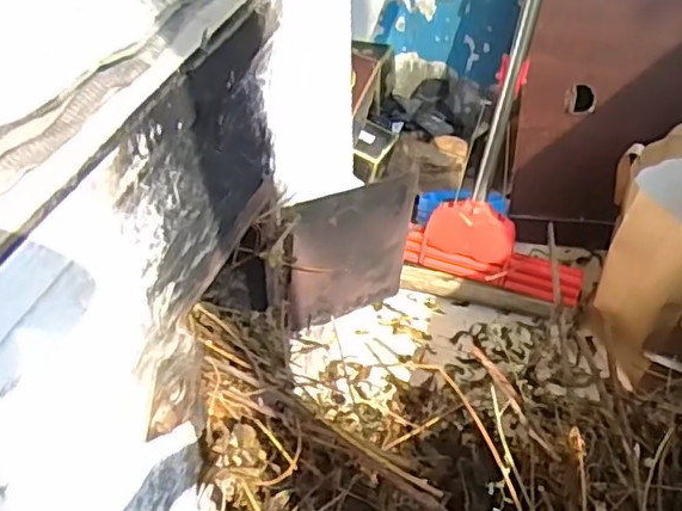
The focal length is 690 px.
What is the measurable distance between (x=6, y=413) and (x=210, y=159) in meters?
0.28

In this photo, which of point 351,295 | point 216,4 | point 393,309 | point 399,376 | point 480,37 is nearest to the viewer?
point 216,4

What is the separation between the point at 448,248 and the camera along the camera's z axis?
109.5cm

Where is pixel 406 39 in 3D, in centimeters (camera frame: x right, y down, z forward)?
(13.0, -42.5, 134.9)

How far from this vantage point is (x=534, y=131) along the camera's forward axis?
46.81 inches

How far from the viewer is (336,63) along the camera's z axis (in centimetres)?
94.7

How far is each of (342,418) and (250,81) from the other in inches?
20.30

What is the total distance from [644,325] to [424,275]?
0.35 m

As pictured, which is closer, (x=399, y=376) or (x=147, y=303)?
(x=147, y=303)

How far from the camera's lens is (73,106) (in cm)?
44.2

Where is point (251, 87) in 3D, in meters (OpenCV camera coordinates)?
(-0.086, -0.161, 0.665)

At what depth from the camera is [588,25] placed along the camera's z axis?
3.622 feet

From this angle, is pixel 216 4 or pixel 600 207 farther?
pixel 600 207

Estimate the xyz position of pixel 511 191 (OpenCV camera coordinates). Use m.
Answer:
(0.313, -0.117, 1.244)

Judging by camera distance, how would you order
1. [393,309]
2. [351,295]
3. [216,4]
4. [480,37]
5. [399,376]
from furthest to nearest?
1. [480,37]
2. [393,309]
3. [399,376]
4. [351,295]
5. [216,4]

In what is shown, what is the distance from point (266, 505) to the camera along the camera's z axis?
2.826ft

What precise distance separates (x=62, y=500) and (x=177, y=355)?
0.467 ft

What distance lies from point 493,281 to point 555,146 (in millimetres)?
298

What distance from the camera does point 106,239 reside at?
0.47m

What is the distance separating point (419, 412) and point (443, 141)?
0.58 metres

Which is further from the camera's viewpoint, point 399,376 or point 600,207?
point 600,207

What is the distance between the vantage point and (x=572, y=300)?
3.509ft

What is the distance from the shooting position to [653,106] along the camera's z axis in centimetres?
113.9
